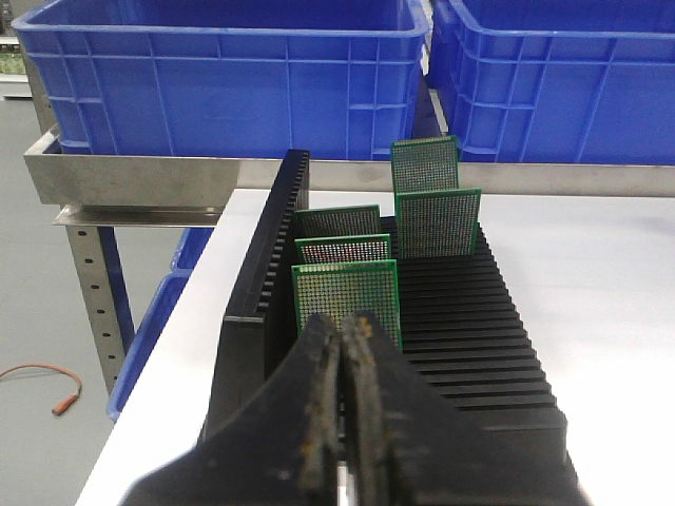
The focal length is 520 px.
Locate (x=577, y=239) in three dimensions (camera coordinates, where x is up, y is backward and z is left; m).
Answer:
(-0.010, -0.515, -0.236)

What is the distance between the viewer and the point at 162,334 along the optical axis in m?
0.38

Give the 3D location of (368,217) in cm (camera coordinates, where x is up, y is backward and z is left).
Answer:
(0.9, -37.3, -2.2)

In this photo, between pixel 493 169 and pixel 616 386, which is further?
pixel 493 169

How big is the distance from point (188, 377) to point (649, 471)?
0.913 feet

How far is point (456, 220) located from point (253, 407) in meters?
0.33

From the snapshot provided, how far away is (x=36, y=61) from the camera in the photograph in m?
0.54

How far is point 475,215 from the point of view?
385mm

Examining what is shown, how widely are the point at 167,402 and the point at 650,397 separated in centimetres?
30.6

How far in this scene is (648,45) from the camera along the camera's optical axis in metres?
0.52

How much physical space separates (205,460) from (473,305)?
1.047ft

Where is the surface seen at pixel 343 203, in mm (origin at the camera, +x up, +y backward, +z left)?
(29, -585, -6)

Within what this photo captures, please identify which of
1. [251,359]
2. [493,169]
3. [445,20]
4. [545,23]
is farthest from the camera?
[545,23]

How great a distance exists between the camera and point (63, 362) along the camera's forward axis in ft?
4.56

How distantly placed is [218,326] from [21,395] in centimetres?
117.9

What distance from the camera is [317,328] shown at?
4.48 inches

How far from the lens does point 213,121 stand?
58.0 centimetres

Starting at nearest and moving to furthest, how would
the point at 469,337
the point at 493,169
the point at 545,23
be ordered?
the point at 469,337 → the point at 493,169 → the point at 545,23

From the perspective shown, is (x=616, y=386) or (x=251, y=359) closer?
(x=251, y=359)

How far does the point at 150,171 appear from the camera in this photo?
606 millimetres

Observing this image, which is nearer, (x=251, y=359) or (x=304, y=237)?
(x=251, y=359)

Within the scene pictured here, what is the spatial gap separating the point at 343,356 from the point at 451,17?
0.59m

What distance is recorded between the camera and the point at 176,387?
337mm
